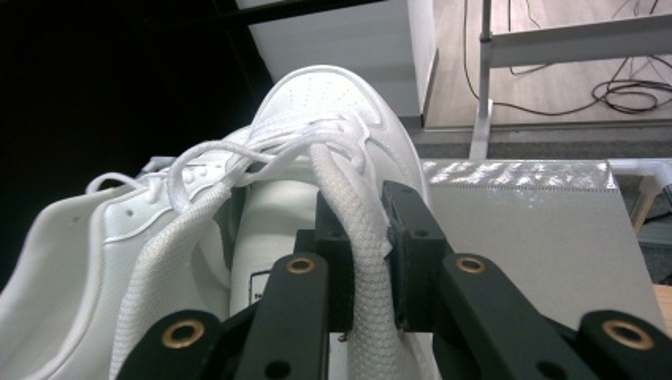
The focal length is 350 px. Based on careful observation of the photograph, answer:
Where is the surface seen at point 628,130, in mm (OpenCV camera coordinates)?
(1209, -243, 1410)

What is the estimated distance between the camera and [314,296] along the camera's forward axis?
62mm

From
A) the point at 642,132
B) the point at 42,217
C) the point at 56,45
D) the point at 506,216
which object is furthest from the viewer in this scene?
the point at 642,132

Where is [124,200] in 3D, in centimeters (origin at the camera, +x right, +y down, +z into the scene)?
(-10.9, 0.6, 17.7)

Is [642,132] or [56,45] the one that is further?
[642,132]

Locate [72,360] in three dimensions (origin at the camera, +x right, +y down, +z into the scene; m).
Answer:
(-0.113, 0.073, 0.147)

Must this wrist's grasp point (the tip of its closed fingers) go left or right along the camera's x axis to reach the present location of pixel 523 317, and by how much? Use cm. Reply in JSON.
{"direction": "right", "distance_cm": 2.2}

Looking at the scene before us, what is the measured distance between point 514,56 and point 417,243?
1635mm

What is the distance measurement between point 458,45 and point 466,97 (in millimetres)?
649

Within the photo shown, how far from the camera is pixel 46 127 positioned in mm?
961

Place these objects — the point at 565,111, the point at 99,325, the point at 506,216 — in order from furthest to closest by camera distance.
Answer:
the point at 565,111 → the point at 506,216 → the point at 99,325

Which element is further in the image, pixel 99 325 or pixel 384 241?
pixel 99 325

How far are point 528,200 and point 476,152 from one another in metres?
1.344

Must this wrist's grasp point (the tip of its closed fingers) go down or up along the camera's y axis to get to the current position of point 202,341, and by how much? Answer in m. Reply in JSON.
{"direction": "down", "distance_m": 0.017}

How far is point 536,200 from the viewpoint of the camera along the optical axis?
23.5cm

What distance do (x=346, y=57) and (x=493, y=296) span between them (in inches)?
64.61

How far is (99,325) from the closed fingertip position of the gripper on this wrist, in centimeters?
13.6

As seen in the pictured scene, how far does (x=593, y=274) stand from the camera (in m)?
0.192

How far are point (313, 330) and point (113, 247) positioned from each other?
0.149 metres

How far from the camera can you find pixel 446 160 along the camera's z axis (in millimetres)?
280

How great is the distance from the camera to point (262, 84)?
1625 mm

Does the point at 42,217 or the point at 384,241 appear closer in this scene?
the point at 384,241

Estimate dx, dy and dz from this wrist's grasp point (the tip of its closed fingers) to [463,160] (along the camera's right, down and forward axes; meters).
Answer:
(0.094, -0.030, 0.163)

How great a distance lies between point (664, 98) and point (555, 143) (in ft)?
1.714

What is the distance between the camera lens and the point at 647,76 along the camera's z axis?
1588 millimetres

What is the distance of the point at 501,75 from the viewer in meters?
1.913

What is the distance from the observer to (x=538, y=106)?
1.652 metres
